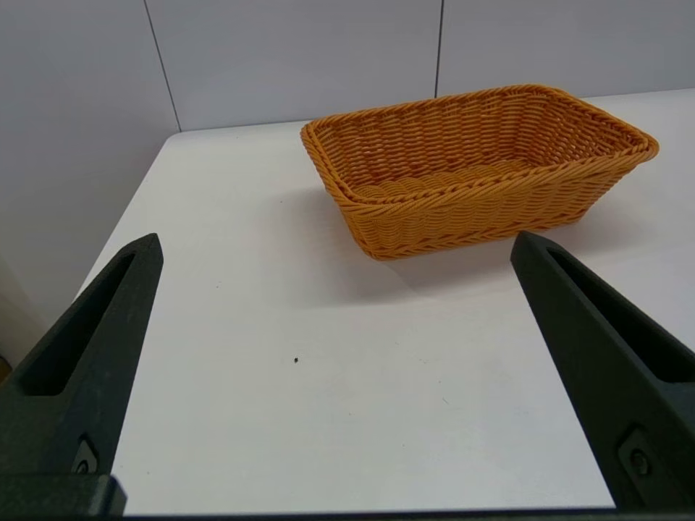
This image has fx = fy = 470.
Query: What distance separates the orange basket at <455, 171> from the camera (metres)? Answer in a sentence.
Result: The distance between the lens and the orange basket at <455, 171> is 0.564 m.
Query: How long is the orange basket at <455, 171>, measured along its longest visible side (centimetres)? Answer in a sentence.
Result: Physically, the orange basket at <455, 171> is about 29.6 cm in length.
